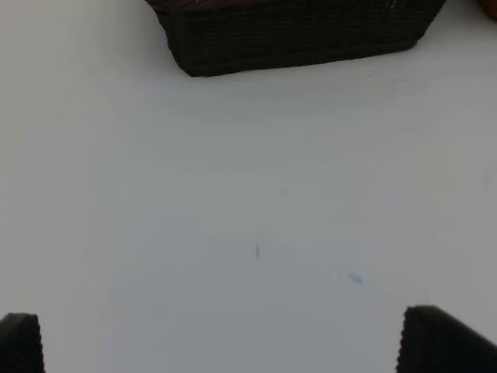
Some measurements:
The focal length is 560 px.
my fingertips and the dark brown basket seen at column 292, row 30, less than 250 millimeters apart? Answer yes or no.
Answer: no
